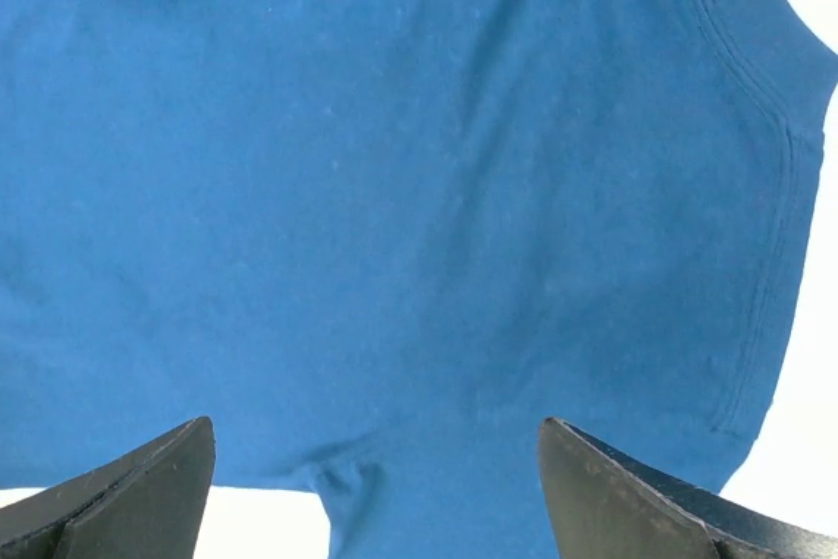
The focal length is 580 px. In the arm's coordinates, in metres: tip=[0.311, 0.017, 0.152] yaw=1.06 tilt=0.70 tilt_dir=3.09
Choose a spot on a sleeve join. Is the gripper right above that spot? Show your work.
Sleeve join: pixel (369, 499)
Where the gripper would land: (480, 326)
Error right in the image ≈ -0.059 m
Error up in the image ≈ -0.103 m
Image right, in the arm's axes = (cos(yaw), sin(yaw)) = (cos(1.06), sin(1.06)) = (0.489, 0.872)
Image up, in the arm's axes = (-sin(yaw), cos(yaw)) = (-0.872, 0.489)
Move = error right × image right + error up × image up = -0.059 × (0.489, 0.872) + (-0.103) × (-0.872, 0.489) = (0.061, -0.102) m
New position = tip + move = (0.311, 0.017) + (0.061, -0.102) = (0.372, -0.085) m
Length of the move = √(0.061² + (-0.102)²) = 0.119 m
Lined up (within 0.02 m)? 0.119 ≥ 0.02, so no
